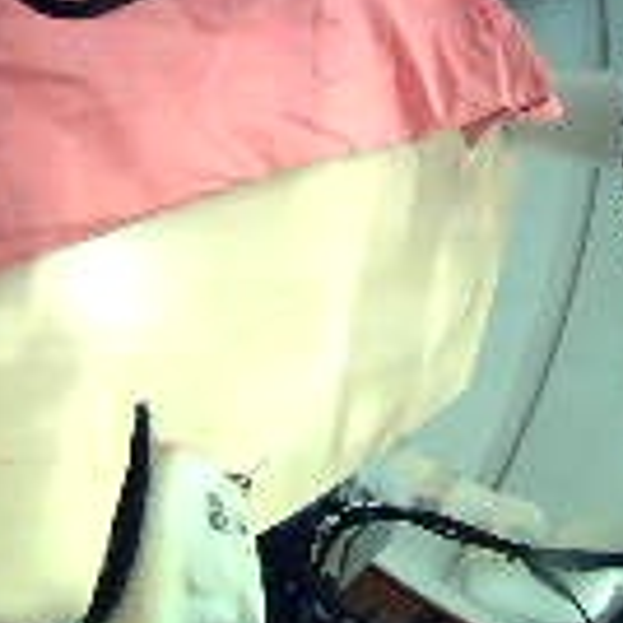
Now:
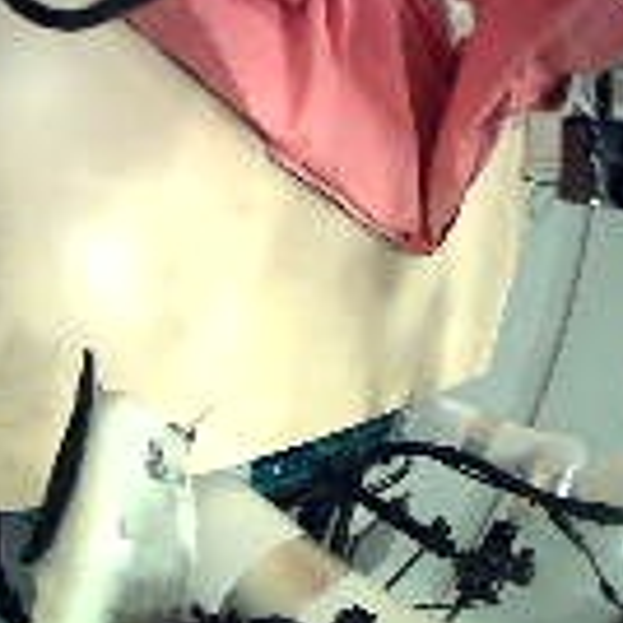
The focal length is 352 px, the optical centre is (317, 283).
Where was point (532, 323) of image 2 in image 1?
[529, 312]
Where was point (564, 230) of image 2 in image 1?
[563, 208]
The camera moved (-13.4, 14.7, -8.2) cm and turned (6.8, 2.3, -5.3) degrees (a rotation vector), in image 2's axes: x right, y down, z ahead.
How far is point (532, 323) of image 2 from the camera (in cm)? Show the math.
Same point in image 1: (529, 312)
Lens distortion: too large to triangulate
Depth by eye ≈ 117.4 cm
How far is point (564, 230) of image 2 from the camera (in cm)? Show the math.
Same point in image 1: (563, 208)
Lens distortion: too large to triangulate
Depth by eye ≈ 111.6 cm
